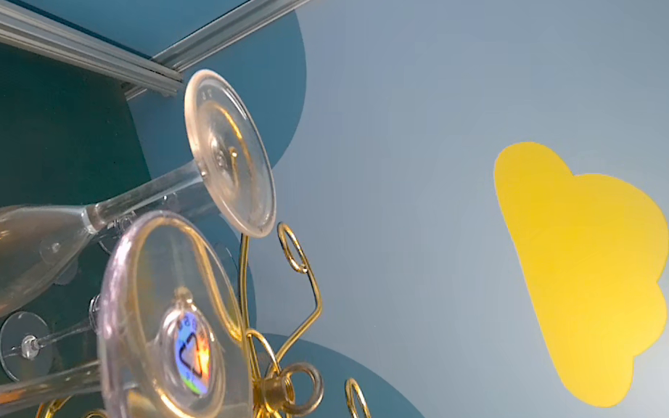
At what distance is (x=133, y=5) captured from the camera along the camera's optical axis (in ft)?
1.946

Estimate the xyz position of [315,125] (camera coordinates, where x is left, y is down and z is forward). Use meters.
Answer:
(0.038, -0.120, 0.776)

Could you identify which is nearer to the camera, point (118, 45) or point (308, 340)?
point (118, 45)

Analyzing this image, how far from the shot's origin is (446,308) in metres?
0.788

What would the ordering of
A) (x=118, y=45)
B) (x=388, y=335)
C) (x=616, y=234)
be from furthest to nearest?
1. (x=388, y=335)
2. (x=616, y=234)
3. (x=118, y=45)

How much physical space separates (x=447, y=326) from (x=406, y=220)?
15.7cm

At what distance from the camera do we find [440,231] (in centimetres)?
77.5

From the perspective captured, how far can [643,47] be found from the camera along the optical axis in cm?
71.4

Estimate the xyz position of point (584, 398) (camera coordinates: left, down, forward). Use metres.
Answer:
(-0.326, 0.242, 0.781)

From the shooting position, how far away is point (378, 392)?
0.818m

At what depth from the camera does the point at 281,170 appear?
0.792 meters

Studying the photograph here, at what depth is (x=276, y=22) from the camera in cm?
75.9

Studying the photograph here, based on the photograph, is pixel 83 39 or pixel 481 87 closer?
pixel 83 39

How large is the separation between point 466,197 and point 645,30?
0.280 meters

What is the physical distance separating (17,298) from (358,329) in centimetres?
62.8

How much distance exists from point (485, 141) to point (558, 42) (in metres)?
0.145

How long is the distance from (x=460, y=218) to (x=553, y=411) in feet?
0.916

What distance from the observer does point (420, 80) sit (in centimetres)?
74.8

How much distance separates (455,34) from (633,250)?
348 mm

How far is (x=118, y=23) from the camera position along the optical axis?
0.623 m

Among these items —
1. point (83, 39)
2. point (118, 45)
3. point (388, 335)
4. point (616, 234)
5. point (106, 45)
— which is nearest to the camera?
point (83, 39)

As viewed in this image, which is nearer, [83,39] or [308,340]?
[83,39]

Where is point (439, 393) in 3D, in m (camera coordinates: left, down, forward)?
(-0.144, 0.260, 0.806)
